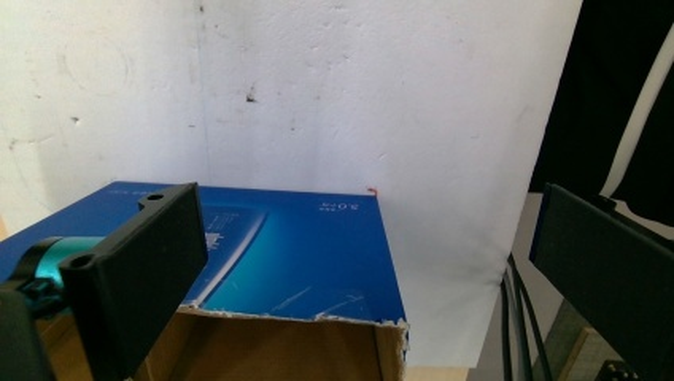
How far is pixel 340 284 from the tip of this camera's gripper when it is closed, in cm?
9.2

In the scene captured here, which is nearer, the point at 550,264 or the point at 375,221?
the point at 550,264

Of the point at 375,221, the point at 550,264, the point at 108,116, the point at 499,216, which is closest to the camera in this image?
the point at 550,264

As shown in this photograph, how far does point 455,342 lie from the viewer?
0.384 metres

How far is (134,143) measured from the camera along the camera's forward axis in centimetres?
29.9

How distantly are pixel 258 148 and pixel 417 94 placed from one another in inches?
5.63

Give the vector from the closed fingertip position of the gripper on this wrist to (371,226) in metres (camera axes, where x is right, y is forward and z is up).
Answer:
(0.016, 0.146, -0.019)

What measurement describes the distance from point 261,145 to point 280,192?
45mm

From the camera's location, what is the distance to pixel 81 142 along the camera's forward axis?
0.298m

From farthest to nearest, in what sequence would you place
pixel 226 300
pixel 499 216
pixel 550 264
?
pixel 499 216
pixel 226 300
pixel 550 264

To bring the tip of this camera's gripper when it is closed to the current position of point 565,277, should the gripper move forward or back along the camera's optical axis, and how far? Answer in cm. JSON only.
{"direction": "back", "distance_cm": 2.9}

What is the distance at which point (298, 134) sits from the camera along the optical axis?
0.976 feet

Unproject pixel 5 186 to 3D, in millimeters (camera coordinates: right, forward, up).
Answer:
(-302, 312, 4)

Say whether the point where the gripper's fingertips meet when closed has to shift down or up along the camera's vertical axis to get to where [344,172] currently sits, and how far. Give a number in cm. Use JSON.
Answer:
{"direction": "up", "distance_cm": 2.4}

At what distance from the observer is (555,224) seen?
8.6 centimetres

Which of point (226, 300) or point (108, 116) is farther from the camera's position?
point (108, 116)

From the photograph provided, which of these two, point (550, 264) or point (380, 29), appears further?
point (380, 29)

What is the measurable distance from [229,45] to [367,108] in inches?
4.78

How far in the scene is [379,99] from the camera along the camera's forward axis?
0.944 ft

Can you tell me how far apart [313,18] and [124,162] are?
206mm

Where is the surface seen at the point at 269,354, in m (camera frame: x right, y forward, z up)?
(-0.052, 0.265, -0.127)

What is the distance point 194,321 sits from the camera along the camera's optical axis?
28.6 cm

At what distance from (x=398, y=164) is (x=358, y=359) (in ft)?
0.538

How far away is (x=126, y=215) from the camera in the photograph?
251 millimetres

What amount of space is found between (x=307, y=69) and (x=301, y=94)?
0.068 ft

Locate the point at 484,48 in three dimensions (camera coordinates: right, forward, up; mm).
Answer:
(117, 274, 114)

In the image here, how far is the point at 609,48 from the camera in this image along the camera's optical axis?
0.331m
